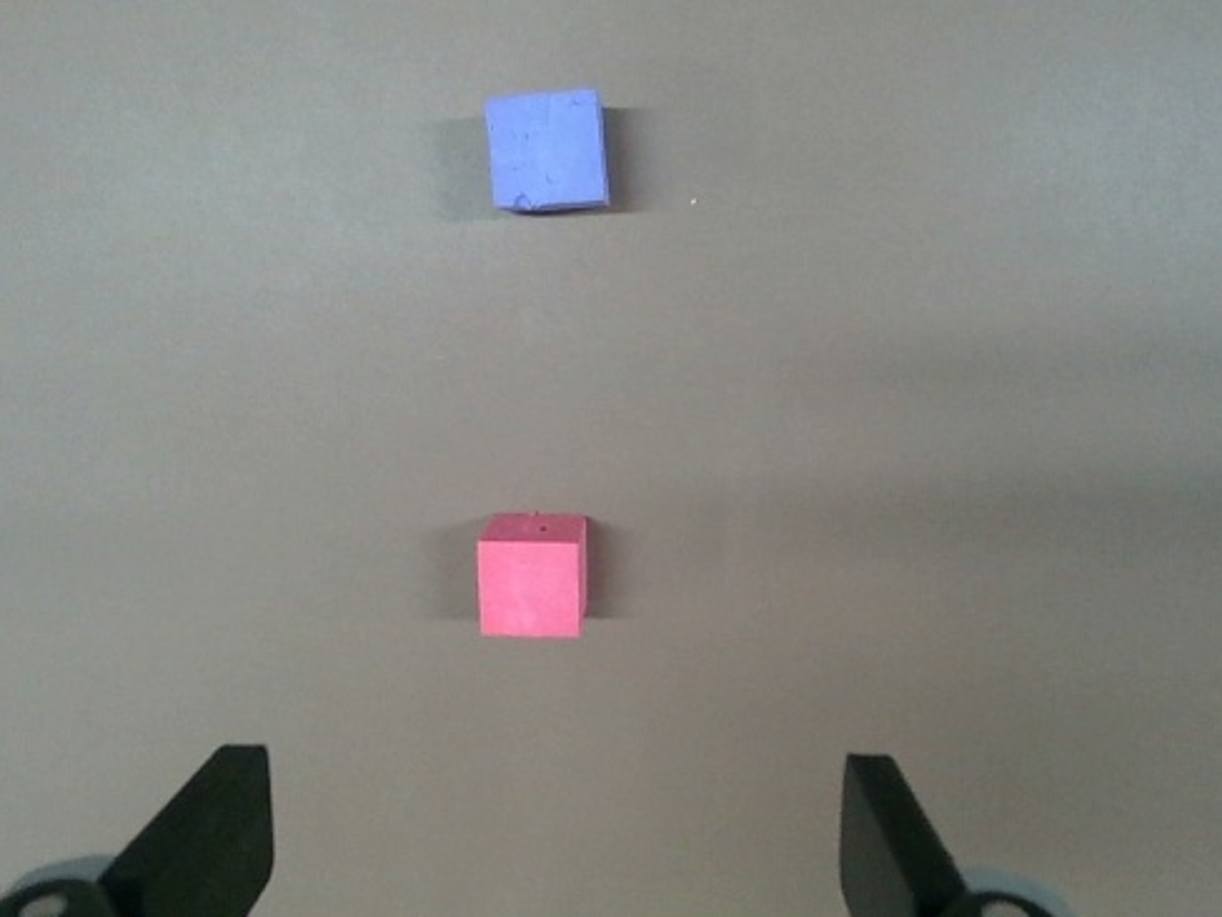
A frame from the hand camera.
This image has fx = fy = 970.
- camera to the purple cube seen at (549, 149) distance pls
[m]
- It's roughly 0.525 m from the lens.
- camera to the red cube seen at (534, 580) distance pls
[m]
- It's roughly 0.573 m from the lens.
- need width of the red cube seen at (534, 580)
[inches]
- 2.6 in or so.
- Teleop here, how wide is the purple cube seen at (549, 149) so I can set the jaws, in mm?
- Somewhere near 62 mm.
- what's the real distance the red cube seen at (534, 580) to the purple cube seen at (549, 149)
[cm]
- Looks like 24.5 cm.
